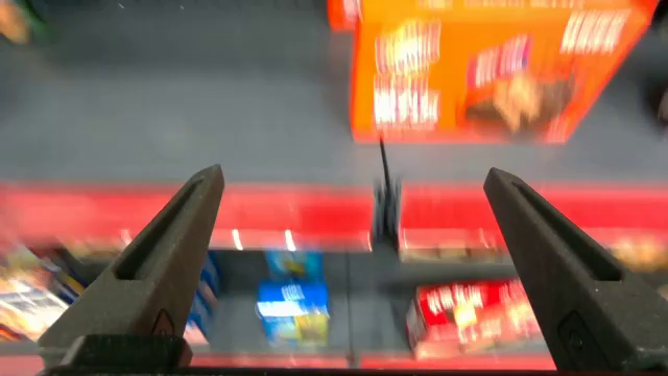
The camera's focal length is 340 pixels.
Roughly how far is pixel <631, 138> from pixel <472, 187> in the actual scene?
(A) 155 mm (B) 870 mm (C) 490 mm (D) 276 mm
(A) 155 mm
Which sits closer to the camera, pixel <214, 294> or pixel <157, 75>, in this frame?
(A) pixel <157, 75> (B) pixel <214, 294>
(A) pixel <157, 75>
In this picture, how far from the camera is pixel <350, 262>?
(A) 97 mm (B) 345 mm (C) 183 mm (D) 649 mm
(D) 649 mm
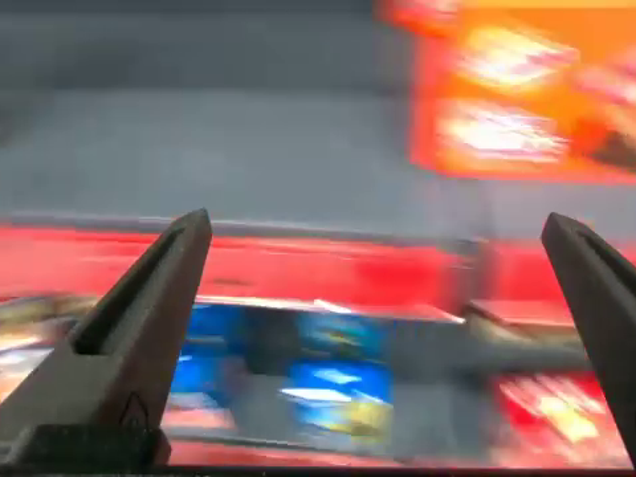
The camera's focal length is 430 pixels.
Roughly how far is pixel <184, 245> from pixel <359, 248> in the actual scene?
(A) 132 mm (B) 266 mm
(A) 132 mm
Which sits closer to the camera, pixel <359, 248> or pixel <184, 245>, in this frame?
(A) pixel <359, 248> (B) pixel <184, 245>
(B) pixel <184, 245>
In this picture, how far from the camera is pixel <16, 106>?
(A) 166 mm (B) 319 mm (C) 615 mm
(B) 319 mm
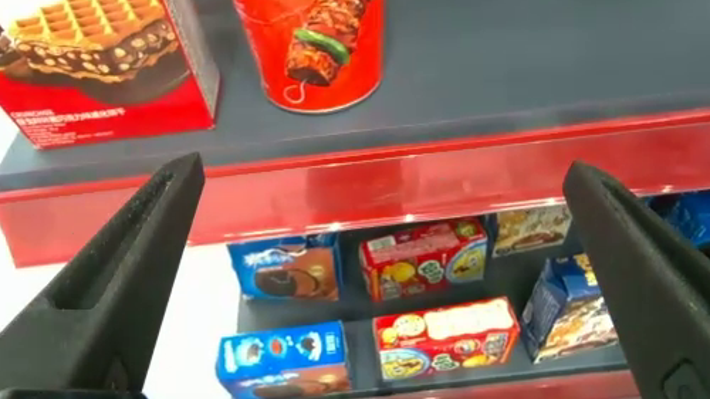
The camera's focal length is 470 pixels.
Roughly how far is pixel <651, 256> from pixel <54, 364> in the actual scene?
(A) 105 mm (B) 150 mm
(A) 105 mm
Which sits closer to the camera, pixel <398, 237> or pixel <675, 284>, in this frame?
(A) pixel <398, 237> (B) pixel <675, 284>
(B) pixel <675, 284>
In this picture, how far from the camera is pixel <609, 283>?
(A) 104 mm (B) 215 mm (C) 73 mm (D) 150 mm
(A) 104 mm
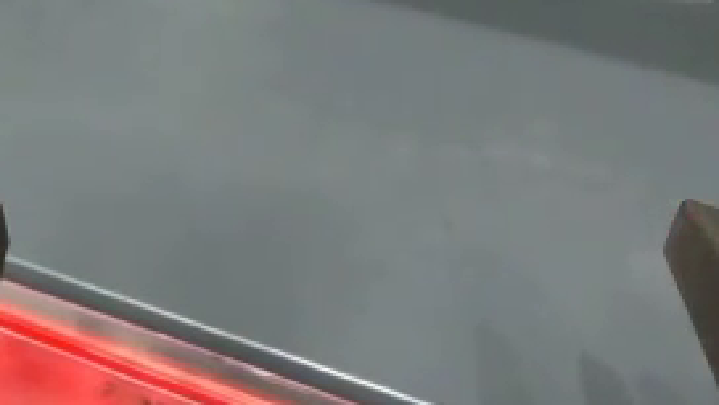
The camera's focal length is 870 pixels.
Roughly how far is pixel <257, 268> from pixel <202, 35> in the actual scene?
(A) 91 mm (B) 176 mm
(A) 91 mm
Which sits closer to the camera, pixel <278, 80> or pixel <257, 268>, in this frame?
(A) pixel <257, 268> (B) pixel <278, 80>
(A) pixel <257, 268>
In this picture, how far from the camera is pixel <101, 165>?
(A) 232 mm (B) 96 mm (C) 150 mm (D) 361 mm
(A) 232 mm
